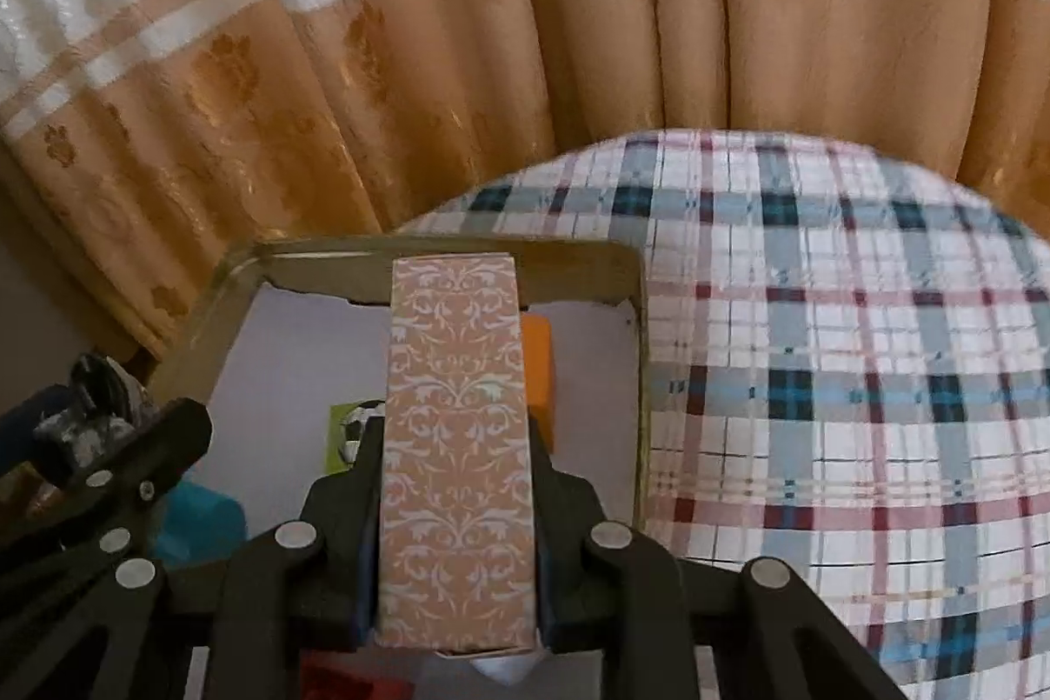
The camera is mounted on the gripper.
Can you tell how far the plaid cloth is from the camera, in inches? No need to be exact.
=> 6 in
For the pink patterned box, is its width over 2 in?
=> no
